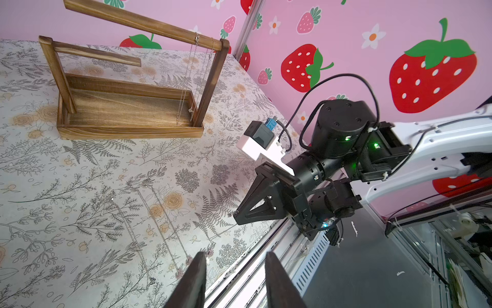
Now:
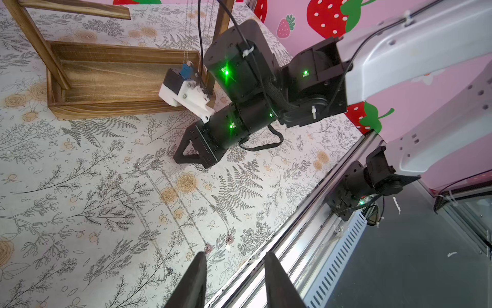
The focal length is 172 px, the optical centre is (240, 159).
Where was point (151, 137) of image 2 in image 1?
[144, 159]
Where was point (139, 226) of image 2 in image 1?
[127, 238]
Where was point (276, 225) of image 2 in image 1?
[251, 242]
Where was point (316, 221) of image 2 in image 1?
[286, 240]
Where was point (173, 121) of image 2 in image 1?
[165, 146]
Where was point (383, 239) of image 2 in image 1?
[343, 258]
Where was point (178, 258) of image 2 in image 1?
[161, 268]
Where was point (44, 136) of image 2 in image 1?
[46, 152]
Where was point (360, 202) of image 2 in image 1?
[324, 224]
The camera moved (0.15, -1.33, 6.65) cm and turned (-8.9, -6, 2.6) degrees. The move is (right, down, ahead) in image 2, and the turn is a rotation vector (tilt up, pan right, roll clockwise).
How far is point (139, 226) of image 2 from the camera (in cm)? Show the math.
Match in image 1: (127, 238)
Lens distortion: small, but non-square pixels can throw off triangulation
Depth by eye ≈ 29.0 cm
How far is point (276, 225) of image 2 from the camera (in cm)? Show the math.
Match in image 1: (251, 242)
Lens distortion: small, but non-square pixels can throw off triangulation
Depth by eye ≈ 36.5 cm
